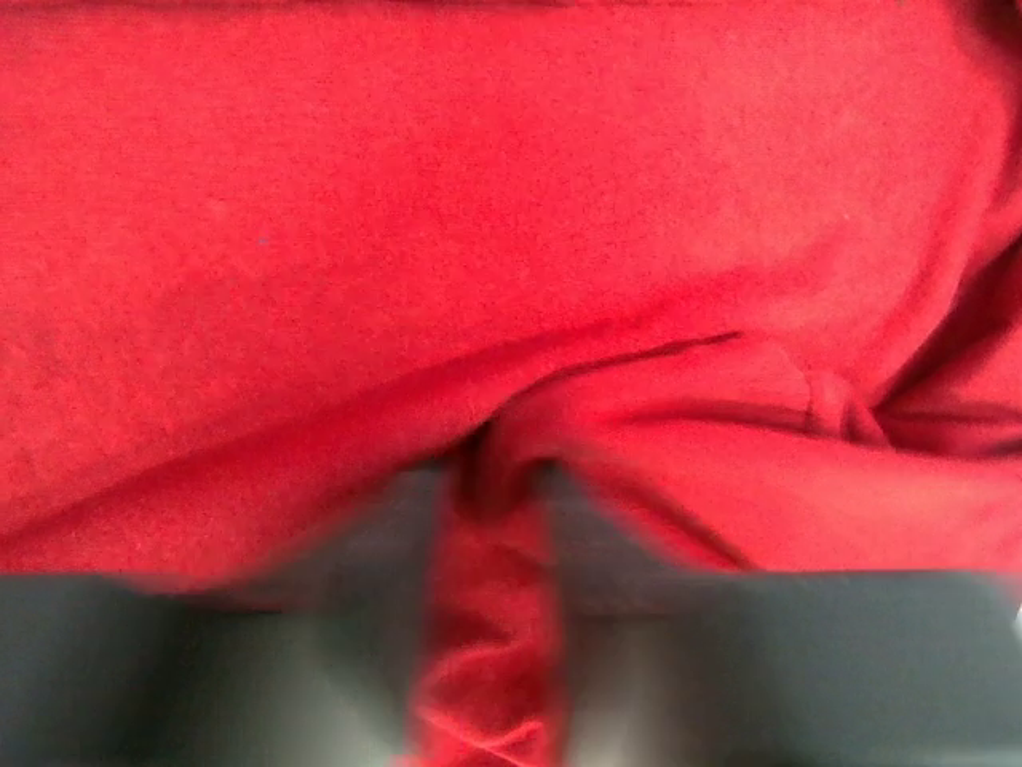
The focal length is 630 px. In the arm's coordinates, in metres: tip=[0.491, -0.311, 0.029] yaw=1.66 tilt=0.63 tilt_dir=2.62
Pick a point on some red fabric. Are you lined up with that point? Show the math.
Red fabric: at (693, 246)
Where the gripper would land if it went straight down: (491, 460)
Gap right in the picture: about 0.053 m
Gap up in the picture: about 0.046 m
Picture right, in the arm's axes = (cos(yaw), sin(yaw)) = (cos(1.66), sin(1.66)) = (-0.089, 0.996)
Picture up, in the arm's axes = (-sin(yaw), cos(yaw)) = (-0.996, -0.089)
Move = gap right * picture right + gap up * picture up = 0.053 * (-0.089, 0.996) + 0.046 * (-0.996, -0.089) = (-0.051, 0.049) m
New position = tip + move = (0.491, -0.311) + (-0.051, 0.049) = (0.440, -0.262) m
Distance to move = sqrt((-0.051)^2 + 0.049^2) = 0.071 m
Lined up (within 0.02 m)? 0.071 >= 0.02, so no
